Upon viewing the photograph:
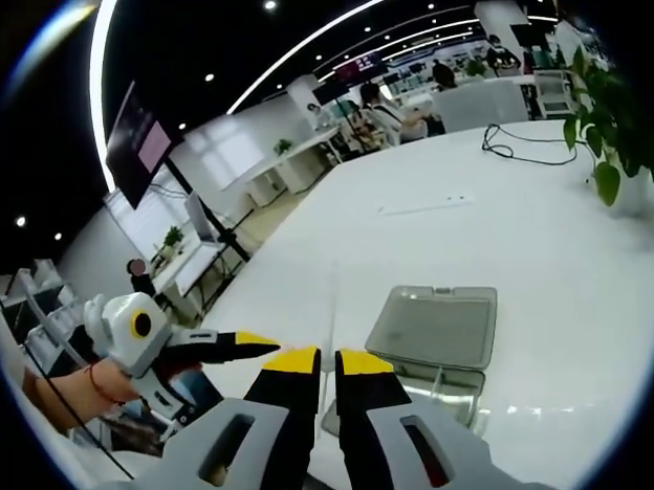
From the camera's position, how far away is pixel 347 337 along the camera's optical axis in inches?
13.29

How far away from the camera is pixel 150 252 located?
3.575 m

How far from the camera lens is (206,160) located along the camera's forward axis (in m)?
4.370

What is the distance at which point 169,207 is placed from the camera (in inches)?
152.59

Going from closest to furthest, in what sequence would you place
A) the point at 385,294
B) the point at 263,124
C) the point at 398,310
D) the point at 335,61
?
the point at 398,310
the point at 385,294
the point at 335,61
the point at 263,124

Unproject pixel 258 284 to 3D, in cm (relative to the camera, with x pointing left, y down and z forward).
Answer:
(20.6, 11.7, 63.5)

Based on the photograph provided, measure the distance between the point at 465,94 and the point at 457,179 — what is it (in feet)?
2.045

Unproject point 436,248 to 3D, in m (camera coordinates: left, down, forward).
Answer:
(-0.205, 0.006, 0.381)

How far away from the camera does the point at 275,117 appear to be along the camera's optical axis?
17.882ft

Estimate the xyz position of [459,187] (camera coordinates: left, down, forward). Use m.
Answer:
(-0.338, -0.148, 0.481)

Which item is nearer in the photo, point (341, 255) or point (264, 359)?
point (264, 359)

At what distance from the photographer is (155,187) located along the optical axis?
366.1 cm

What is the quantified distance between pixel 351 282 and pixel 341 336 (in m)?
0.122

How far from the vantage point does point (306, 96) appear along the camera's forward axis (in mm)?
4977

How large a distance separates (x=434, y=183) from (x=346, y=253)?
0.323 m

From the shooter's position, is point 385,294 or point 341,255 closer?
point 385,294

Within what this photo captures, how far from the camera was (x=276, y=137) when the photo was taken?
5469mm

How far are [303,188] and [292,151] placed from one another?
787 millimetres

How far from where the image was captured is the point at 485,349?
18.1 centimetres

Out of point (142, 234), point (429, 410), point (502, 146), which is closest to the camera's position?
point (429, 410)

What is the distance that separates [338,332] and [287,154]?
402.4 cm

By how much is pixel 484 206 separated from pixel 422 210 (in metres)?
0.153

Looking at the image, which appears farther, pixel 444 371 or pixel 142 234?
pixel 142 234
